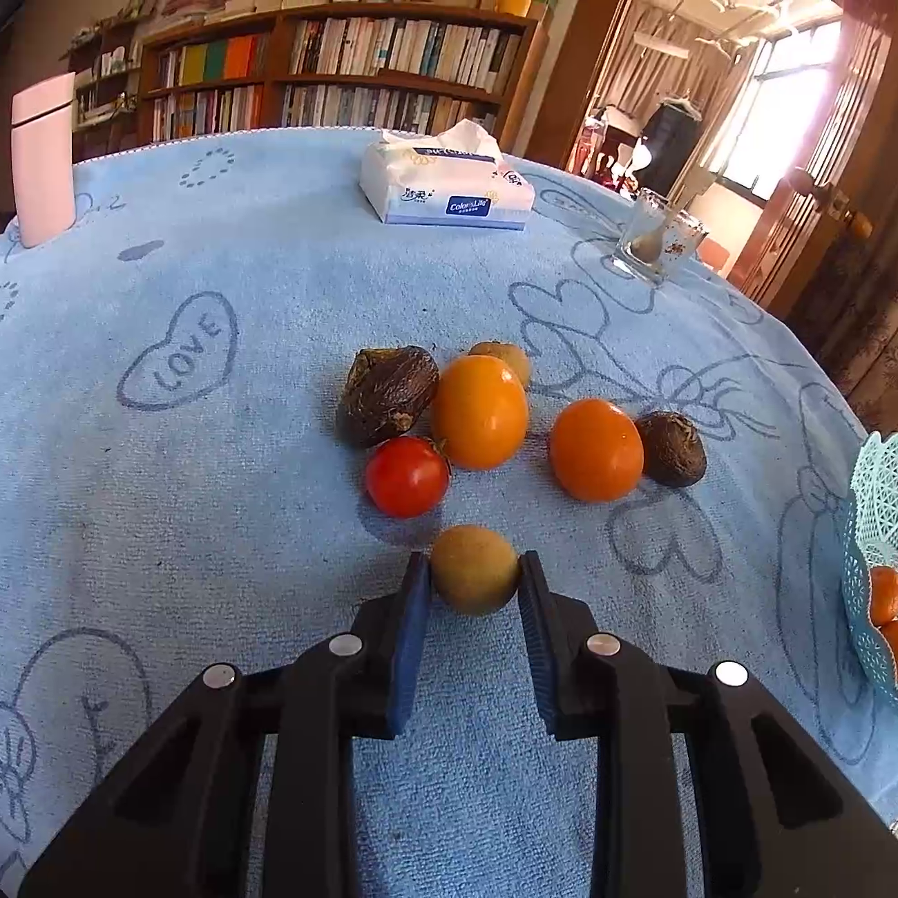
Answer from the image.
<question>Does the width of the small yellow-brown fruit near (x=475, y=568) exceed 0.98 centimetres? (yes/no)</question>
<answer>yes</answer>
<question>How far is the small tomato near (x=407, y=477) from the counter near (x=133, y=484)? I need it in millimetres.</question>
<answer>103 millimetres</answer>
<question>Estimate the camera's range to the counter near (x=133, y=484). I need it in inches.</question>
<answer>4.6 inches</answer>
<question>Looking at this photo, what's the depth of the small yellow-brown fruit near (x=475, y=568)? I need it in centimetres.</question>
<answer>11.2 centimetres</answer>
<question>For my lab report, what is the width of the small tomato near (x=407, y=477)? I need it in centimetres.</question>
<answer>2.7 centimetres</answer>
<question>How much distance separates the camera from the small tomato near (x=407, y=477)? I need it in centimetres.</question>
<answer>13.2 centimetres</answer>
